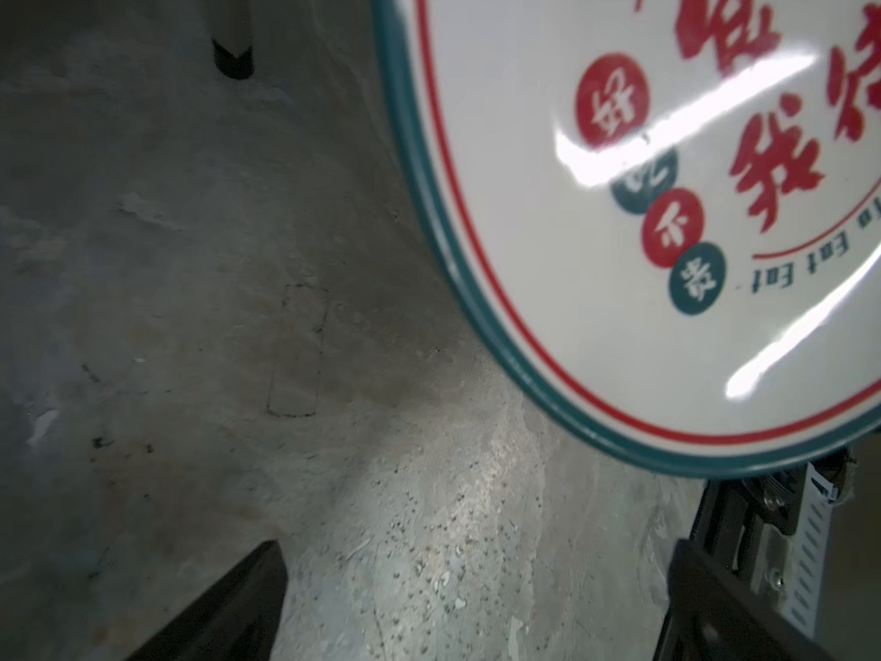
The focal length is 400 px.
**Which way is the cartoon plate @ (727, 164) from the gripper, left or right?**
My answer: right.

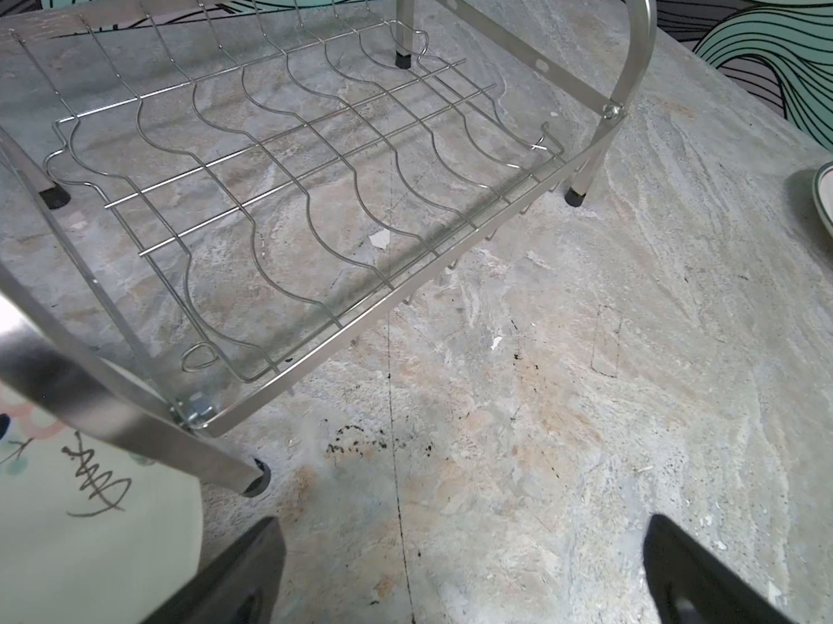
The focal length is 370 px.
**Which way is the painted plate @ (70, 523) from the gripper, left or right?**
My answer: left.

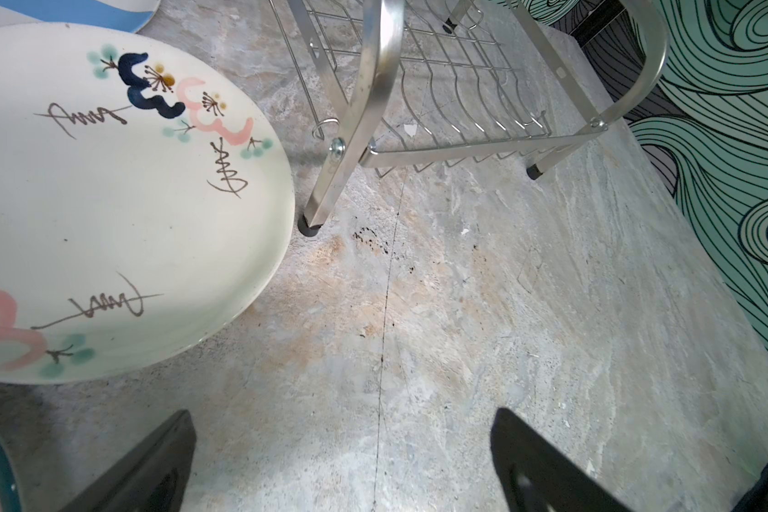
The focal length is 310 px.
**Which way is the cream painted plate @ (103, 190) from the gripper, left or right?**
My answer: left.

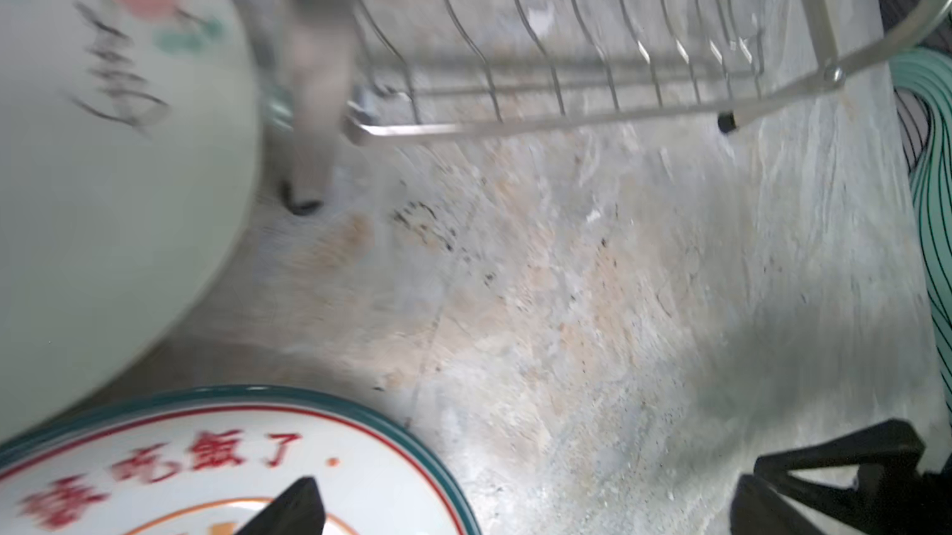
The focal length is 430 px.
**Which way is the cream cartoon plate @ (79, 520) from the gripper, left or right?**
My answer: left.

